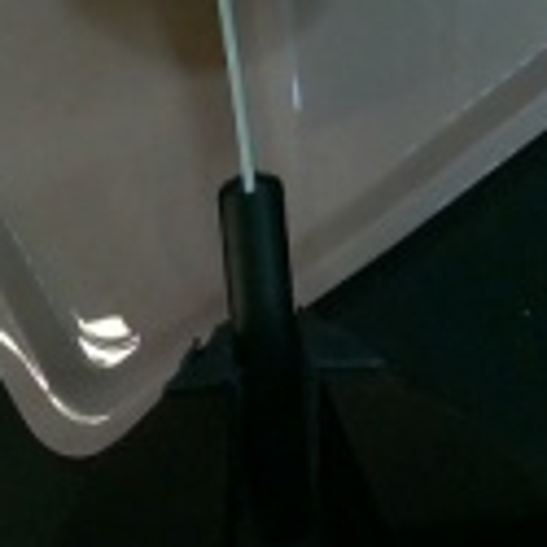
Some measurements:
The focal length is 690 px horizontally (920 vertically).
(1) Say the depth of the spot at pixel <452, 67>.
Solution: 182 millimetres
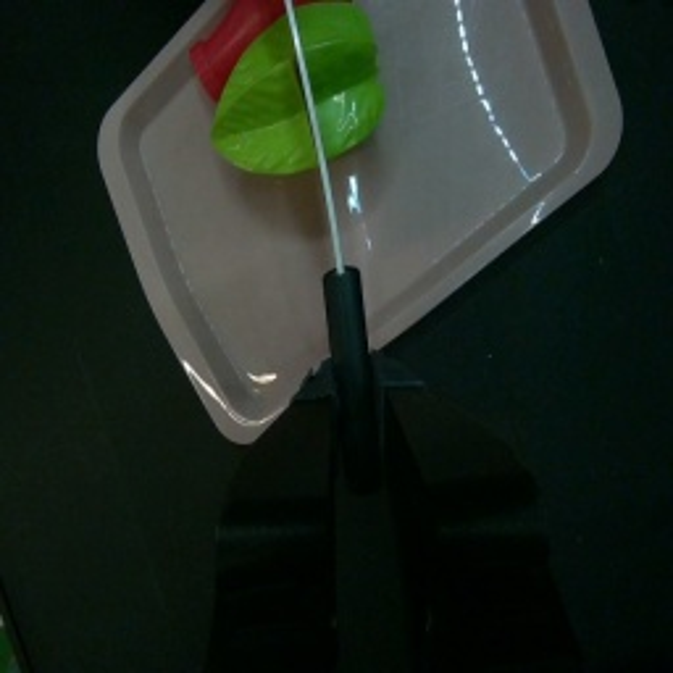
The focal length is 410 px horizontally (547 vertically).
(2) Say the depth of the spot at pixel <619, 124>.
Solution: 181 millimetres
